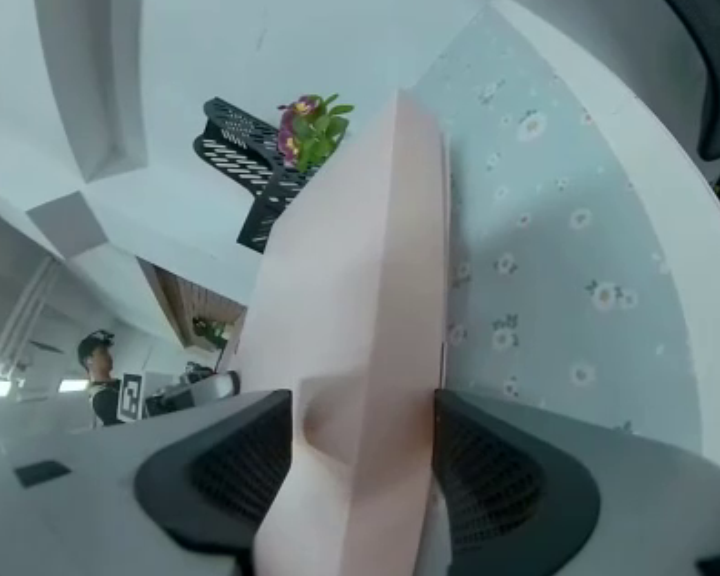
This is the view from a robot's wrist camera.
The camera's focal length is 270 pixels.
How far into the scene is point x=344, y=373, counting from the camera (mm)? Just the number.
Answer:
105
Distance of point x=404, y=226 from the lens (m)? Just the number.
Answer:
0.113
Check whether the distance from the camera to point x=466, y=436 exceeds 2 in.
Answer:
yes
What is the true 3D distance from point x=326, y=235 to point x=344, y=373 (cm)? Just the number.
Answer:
7.0
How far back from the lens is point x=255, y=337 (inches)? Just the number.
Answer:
6.9
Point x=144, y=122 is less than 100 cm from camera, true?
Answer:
yes
